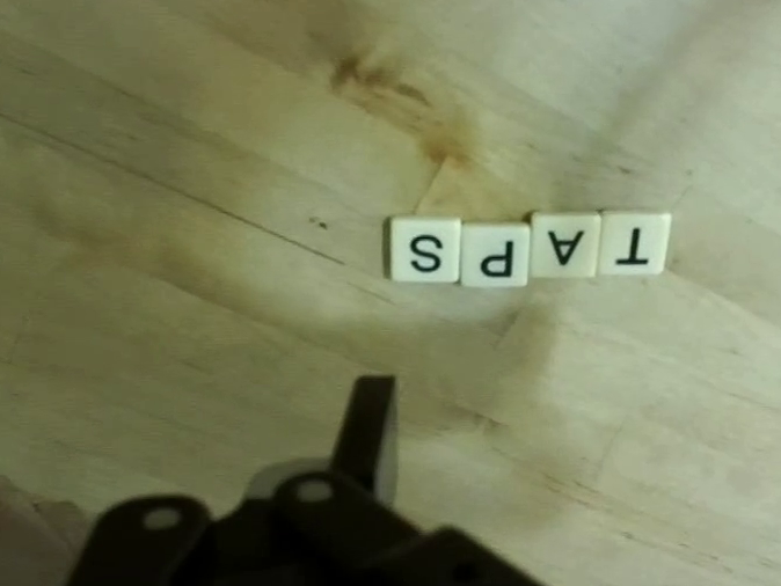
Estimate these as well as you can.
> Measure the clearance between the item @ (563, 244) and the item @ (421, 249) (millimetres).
19 millimetres
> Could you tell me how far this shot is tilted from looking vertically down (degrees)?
30 deg
